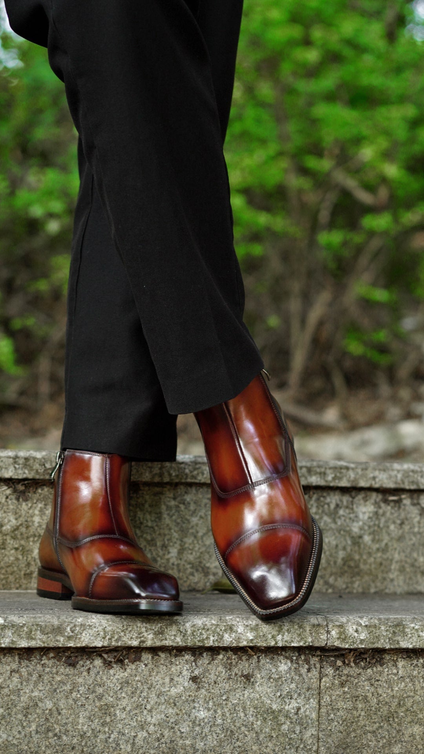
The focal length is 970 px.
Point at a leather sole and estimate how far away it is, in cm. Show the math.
Position in the image: (125, 606)
Edges: (37, 585), (179, 612)
Span in pixels = √((179 - 37)² + (612 - 585)²) = 145 px
Physical span ≈ 17.5 cm
Depth = focal length · physical span / span in pixels = 970 · 17.5 / 145 = 117.1 cm
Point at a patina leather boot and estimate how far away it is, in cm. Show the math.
Position in the image: (260, 504)
Edges: (238, 396), (280, 615)
Span in pixels = √((280 - 238)² + (615 - 396)²) = 223 px
Physical span ≈ 27.3 cm
Depth = focal length · physical span / span in pixels = 970 · 27.3 / 223 = 118.7 cm
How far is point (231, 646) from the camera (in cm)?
115.5
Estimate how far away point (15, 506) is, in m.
1.432
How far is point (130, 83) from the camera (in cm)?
112.8
